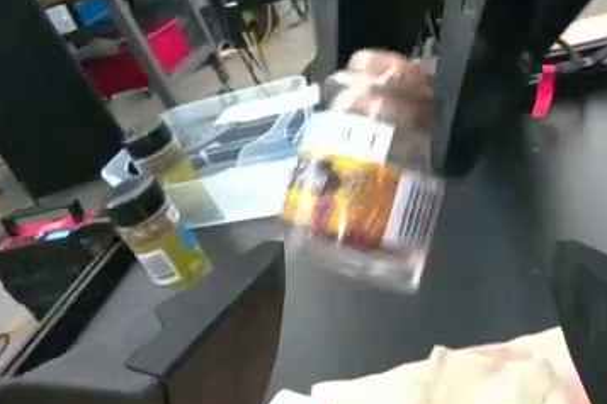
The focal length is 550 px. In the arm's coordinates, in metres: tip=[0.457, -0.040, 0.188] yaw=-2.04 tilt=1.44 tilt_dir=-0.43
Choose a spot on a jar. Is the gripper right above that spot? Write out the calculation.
Jar: pixel (145, 214)
Going straight down, the gripper lands: below the picture
Gap right in the picture ≈ -0.218 m
Gap up in the picture ≈ 0.263 m
Picture right, in the arm's axes = (cos(yaw), sin(yaw)) = (cos(-2.04), sin(-2.04)) = (-0.452, -0.892)
Picture up, in the arm's axes = (-sin(yaw), cos(yaw)) = (0.892, -0.452)
Move = gap right × picture right + gap up × picture up = -0.218 × (-0.452, -0.892) + 0.263 × (0.892, -0.452) = (0.333, 0.076) m
Goal = tip + move = (0.457, -0.040) + (0.333, 0.076) = (0.790, 0.036) m
Length of the move = √(0.333² + 0.076²) = 0.342 m
Lined up (within 0.02 m)? 0.342 ≥ 0.02, so no
